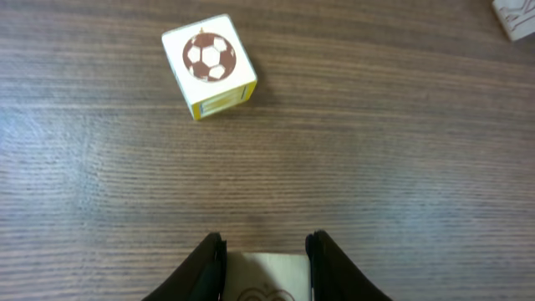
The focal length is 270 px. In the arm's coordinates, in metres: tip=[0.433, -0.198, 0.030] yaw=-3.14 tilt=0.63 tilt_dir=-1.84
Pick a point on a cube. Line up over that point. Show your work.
Cube: pixel (206, 55)
Where the gripper would land: (250, 230)
Gap right in the image ~ -0.023 m
Gap up in the image ~ 0.073 m
Image right, in the arm's axes = (cos(yaw), sin(yaw)) = (cos(-3.14), sin(-3.14)) = (-1.000, -0.002)
Image up, in the arm's axes = (-sin(yaw), cos(yaw)) = (0.002, -1.000)
Move = gap right * image right + gap up * image up = -0.023 * (-1.000, -0.002) + 0.073 * (0.002, -1.000) = (0.023, -0.073) m
Goal = tip + move = (0.433, -0.198) + (0.023, -0.073) = (0.456, -0.271) m
Length of the move = sqrt(0.023**2 + (-0.073)**2) = 0.077 m
Lined up to begin with (within 0.02 m)? 0.077 >= 0.02, so no
